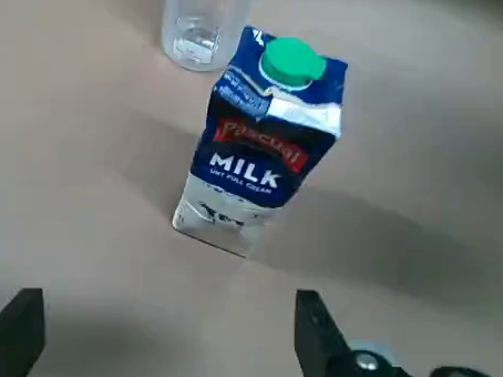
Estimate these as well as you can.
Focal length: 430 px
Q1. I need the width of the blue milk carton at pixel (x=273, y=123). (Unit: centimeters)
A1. About 6.5 cm.

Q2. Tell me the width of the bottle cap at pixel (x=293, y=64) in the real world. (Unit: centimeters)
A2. About 3.3 cm.

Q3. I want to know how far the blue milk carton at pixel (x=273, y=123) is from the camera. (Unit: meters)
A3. About 0.223 m.

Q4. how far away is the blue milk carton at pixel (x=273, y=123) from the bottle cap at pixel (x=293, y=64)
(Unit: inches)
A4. About 1.6 in.

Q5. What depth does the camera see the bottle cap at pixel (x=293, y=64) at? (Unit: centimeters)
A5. About 23.9 cm.

